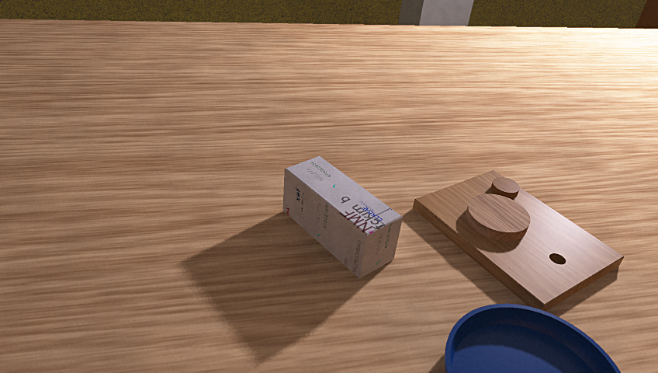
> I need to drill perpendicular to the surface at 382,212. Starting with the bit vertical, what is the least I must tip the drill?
Roughly 0°.
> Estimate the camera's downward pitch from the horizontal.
Roughly 35°.
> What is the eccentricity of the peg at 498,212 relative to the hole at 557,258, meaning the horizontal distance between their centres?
Roughly 4.8cm.
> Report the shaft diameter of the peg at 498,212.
Roughly 4.3cm.
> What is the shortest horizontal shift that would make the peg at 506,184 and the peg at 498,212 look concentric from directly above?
Roughly 4.1cm.
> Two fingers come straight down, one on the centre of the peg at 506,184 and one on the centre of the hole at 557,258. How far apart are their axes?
Roughly 7.5cm.
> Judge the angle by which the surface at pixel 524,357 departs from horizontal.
Roughly 0°.
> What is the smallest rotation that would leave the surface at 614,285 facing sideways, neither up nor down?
Roughly 90°.
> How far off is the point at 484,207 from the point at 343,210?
Roughly 11.3cm.
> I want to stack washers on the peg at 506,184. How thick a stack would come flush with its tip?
Roughly 0.6cm.
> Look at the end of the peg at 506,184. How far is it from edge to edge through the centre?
Roughly 2.0cm.
